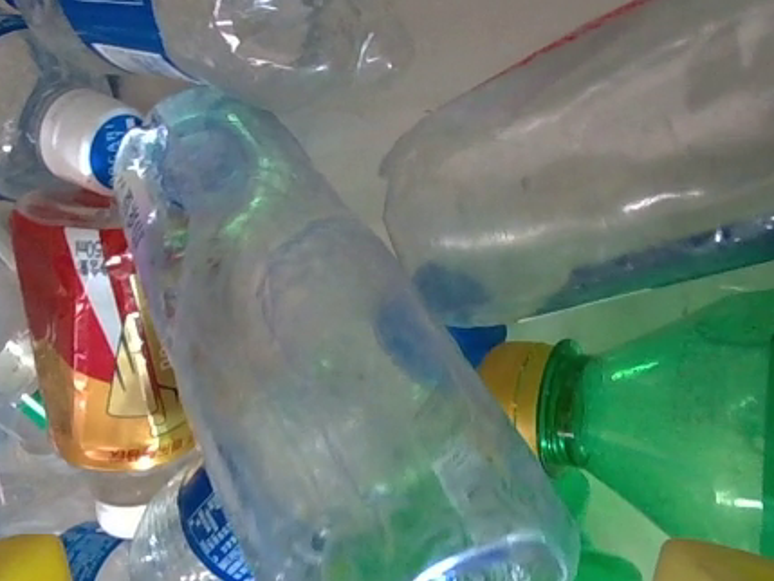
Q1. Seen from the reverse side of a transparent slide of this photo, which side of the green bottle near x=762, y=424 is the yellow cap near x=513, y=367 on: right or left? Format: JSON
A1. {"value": "right"}

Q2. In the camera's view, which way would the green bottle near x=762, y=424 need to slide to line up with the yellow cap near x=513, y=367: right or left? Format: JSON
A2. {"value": "left"}

